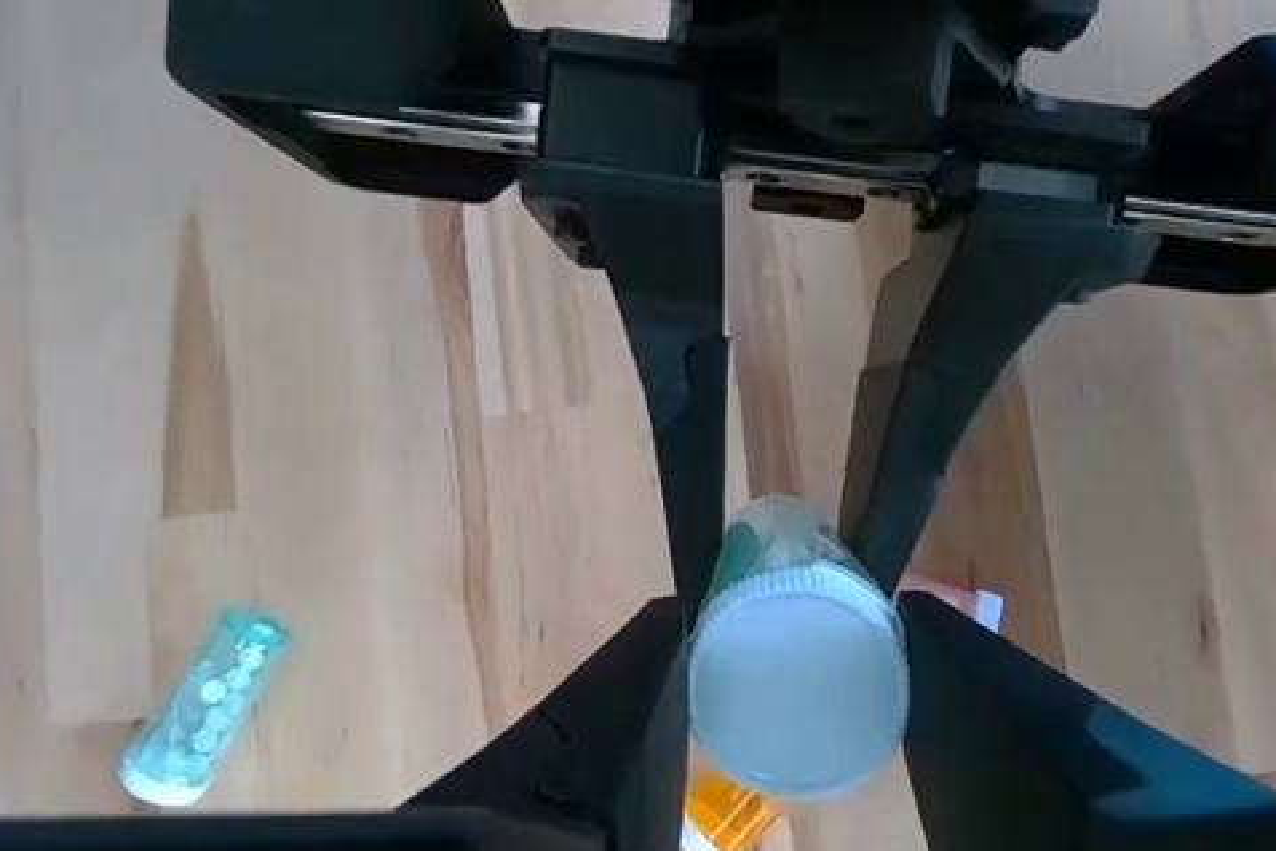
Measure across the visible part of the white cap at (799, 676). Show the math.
Physical size ≈ 2.6 cm
Edge pixels: (799, 568), (799, 798)
Apparent size = 798 − 568 = 230 px
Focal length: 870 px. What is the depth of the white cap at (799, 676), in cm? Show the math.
Depth = focal length × physical size / apparent size = 870 × 2.6 / 230 = 9.8 cm
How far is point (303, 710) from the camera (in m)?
0.293
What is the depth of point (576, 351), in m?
0.288
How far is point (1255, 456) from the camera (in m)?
0.251
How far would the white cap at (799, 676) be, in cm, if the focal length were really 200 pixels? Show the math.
Depth = focal length × physical size / apparent size = 200 × 2.6 / 230 = 2.3 cm
